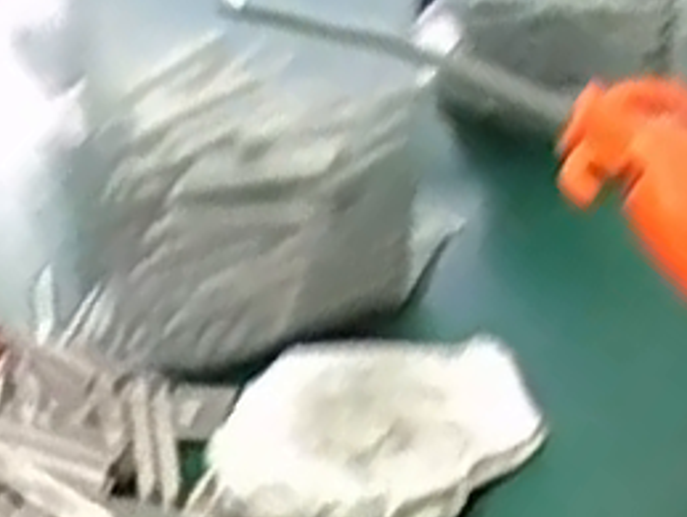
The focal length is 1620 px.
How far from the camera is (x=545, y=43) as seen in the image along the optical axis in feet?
2.465

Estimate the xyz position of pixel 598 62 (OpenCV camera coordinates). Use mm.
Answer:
(118, -91, 744)

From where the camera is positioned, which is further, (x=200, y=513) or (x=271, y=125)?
(x=271, y=125)

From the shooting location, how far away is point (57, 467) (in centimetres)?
58.4

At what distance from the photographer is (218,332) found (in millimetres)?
638

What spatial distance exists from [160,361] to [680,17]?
0.279 m

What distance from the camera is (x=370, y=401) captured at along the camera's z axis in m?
0.606

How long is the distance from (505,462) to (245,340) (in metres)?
0.127

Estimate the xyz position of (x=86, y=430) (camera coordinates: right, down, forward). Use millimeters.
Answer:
(-95, 64, 617)

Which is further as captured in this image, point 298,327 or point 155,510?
point 298,327

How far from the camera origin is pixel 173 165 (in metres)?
0.615

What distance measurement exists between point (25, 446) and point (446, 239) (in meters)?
0.217

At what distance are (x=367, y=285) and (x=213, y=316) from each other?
0.207 ft

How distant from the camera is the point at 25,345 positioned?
0.651 meters

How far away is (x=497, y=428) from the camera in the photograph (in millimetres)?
578

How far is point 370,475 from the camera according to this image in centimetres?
53.8

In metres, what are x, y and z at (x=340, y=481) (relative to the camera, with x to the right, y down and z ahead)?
(-0.001, 0.073, 0.537)

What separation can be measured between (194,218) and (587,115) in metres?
0.215

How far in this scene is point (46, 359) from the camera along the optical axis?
0.648 metres

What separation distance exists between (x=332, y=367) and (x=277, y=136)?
0.092 m
